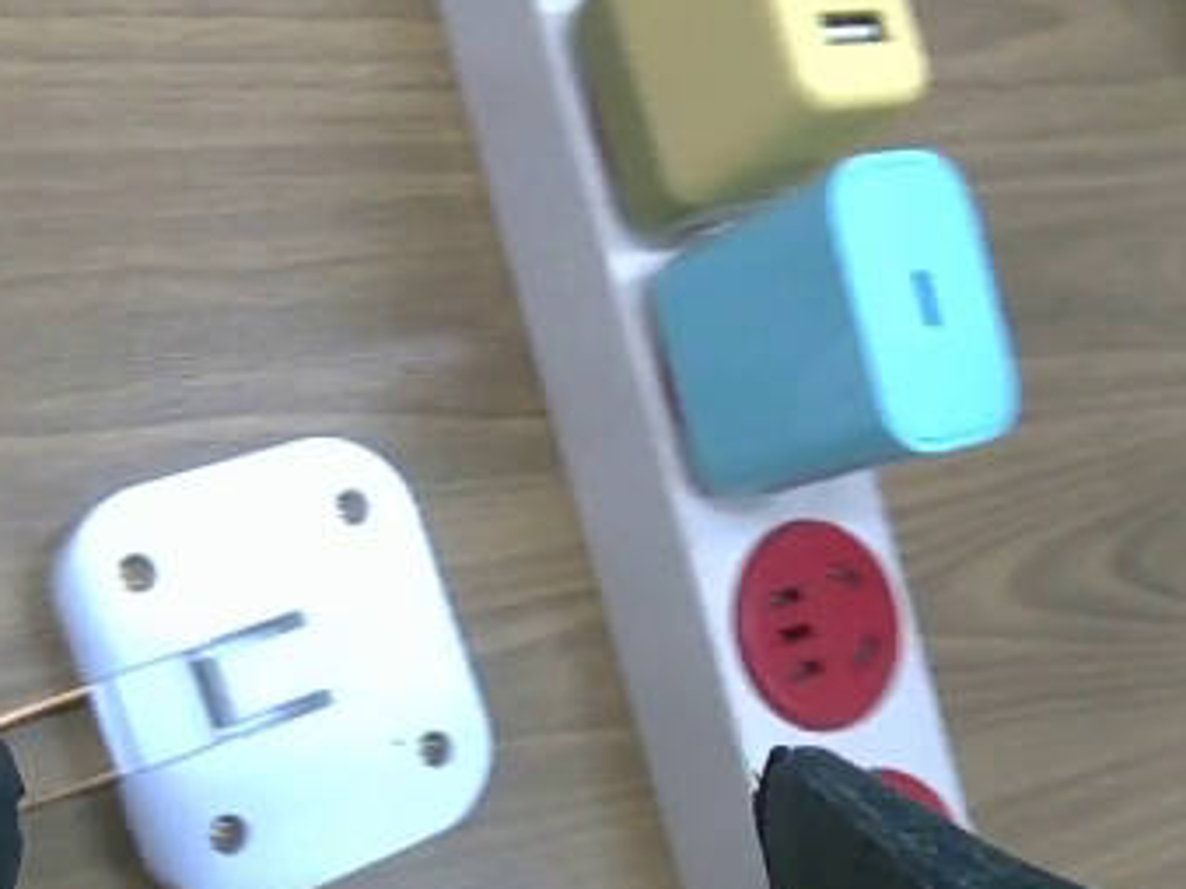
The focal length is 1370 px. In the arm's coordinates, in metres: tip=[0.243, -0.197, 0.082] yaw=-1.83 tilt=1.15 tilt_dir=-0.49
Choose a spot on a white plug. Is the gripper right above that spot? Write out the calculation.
White plug: at (267, 670)
Going straight down, the gripper lands at: (231, 807)
Gap right in the picture ≈ 0.005 m
Gap up in the picture ≈ 0.020 m
Picture right, in the arm's axes = (cos(yaw), sin(yaw)) = (cos(-1.83), sin(-1.83)) = (-0.256, -0.967)
Picture up, in the arm's axes = (-sin(yaw), cos(yaw)) = (0.967, -0.256)
Move = gap right × picture right + gap up × picture up = 0.005 × (-0.256, -0.967) + 0.020 × (0.967, -0.256) = (0.018, -0.010) m
New position = tip + move = (0.243, -0.197) + (0.018, -0.010) = (0.261, -0.207) m
Length of the move = √(0.018² + (-0.010)²) = 0.021 m
Lined up (within 0.02 m)? 0.021 ≥ 0.02, so no
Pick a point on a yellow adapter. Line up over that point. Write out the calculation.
Yellow adapter: at (757, 19)
Going straight down, the gripper lands at: (231, 807)
Gap right in the picture ≈ 0.053 m
Gap up in the picture ≈ 0.105 m
Picture right, in the arm's axes = (cos(yaw), sin(yaw)) = (cos(-1.83), sin(-1.83)) = (-0.256, -0.967)
Picture up, in the arm's axes = (-sin(yaw), cos(yaw)) = (0.967, -0.256)
Move = gap right × picture right + gap up × picture up = 0.053 × (-0.256, -0.967) + 0.105 × (0.967, -0.256) = (0.088, -0.078) m
New position = tip + move = (0.243, -0.197) + (0.088, -0.078) = (0.331, -0.275) m
Length of the move = √(0.088² + (-0.078)²) = 0.118 m
Lined up before moving (within 0.02 m)? 0.118 ≥ 0.02, so no
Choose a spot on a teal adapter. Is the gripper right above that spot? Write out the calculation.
Teal adapter: at (841, 320)
Going straight down, the gripper lands at: (231, 807)
Gap right in the picture ≈ 0.067 m
Gap up in the picture ≈ 0.064 m
Picture right, in the arm's axes = (cos(yaw), sin(yaw)) = (cos(-1.83), sin(-1.83)) = (-0.256, -0.967)
Picture up, in the arm's axes = (-sin(yaw), cos(yaw)) = (0.967, -0.256)
Move = gap right × picture right + gap up × picture up = 0.067 × (-0.256, -0.967) + 0.064 × (0.967, -0.256) = (0.045, -0.081) m
New position = tip + move = (0.243, -0.197) + (0.045, -0.081) = (0.288, -0.278) m
Length of the move = √(0.045² + (-0.081)²) = 0.093 m
Lined up (within 0.02 m)? 0.093 ≥ 0.02, so no
